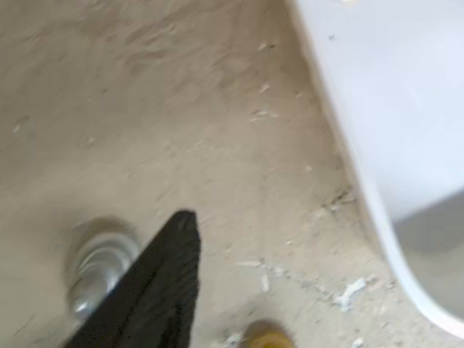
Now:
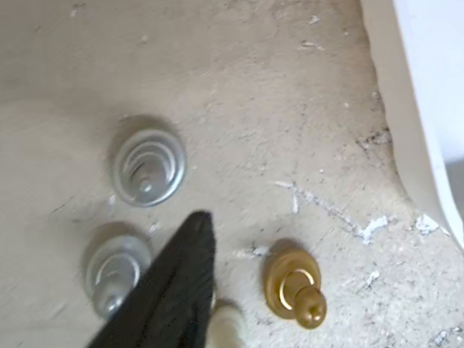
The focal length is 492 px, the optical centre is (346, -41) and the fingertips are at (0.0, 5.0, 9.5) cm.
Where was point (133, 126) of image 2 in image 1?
[88, 232]
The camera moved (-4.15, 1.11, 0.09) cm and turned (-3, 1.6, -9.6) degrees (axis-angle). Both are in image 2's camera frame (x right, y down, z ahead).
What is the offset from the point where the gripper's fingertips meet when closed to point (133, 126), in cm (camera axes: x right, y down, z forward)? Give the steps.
In image 1: (88, 232)
Lens distortion: small
Without the rotation = (88, 232) rotated by (3, -1.6, 9.6) degrees = (37, 156)
Disparity in x = 37 − 133 = -96 px
Pixels from centre = 37 − 346 = -309 px
Depth = (focal length × move right − pixels from centre × move ahead) ÷ disparity = (492 × (-4.15) − (-309) × 0.09) ÷ (-96) = (-2041.8 − (-27.81)) ÷ (-96) = -2013.99 ÷ (-96) = 21.0 cm
Right of the camera ≈ -9.1 cm
Down from the camera ≈ 6.7 cm
Offset = (right, down, depth) − fingertips = (-9.1, 6.7, 21.0) − (0.0, 5.0, 9.5) = (-9.1, 1.7, 11.5) cm
Would closing now pinch that exact spot? no
